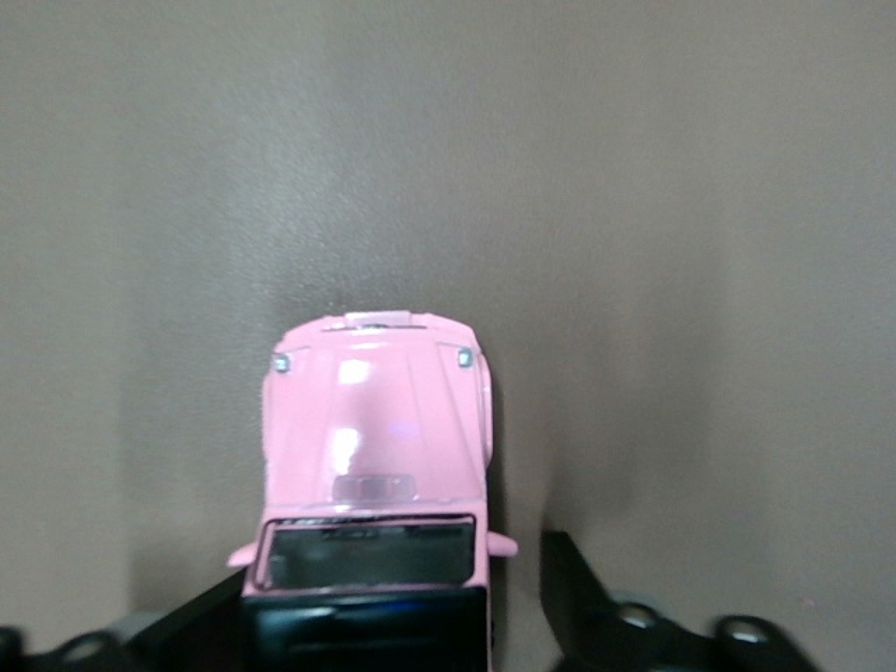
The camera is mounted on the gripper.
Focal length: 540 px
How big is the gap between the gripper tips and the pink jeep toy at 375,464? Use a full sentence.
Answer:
Measured at the fingertips, my distance to the pink jeep toy at 375,464 is 2.5 inches.
